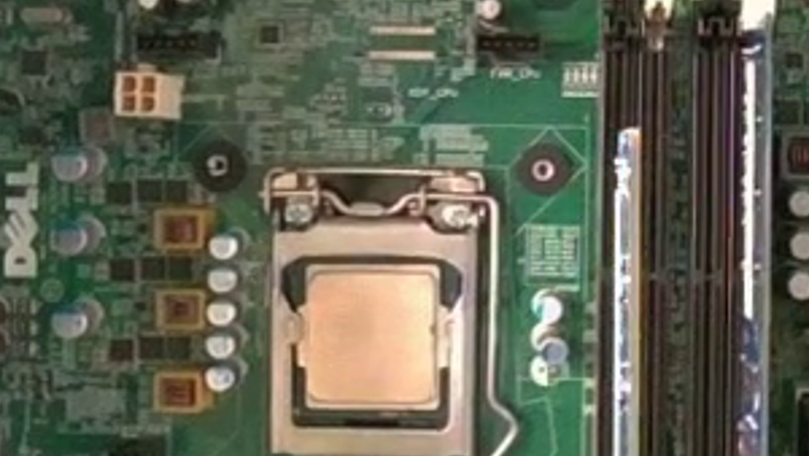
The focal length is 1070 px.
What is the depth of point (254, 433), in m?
0.247
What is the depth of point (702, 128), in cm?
23.8
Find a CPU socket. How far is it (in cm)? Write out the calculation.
Pixel: (384, 252)
Opposite edges: (272, 333), (493, 331)
Apparent span = √((493 − 272)² + (333 − 331)²) = 221 px
True span ≈ 5.0 cm
Distance from the camera = focal length × true span / apparent span = 1070 × 5.0 / 221 = 24.2 cm
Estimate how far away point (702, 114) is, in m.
0.238
